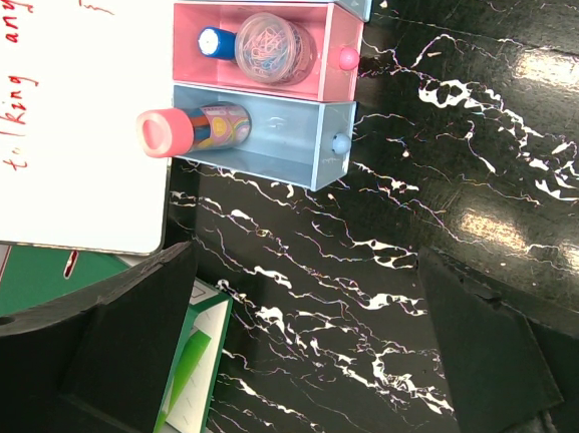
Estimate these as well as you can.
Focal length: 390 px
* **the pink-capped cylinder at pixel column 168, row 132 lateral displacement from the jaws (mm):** left: 119
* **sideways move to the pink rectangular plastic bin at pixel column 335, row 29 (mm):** right: 19
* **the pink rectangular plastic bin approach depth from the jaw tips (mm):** 221
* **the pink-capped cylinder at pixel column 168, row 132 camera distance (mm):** 326
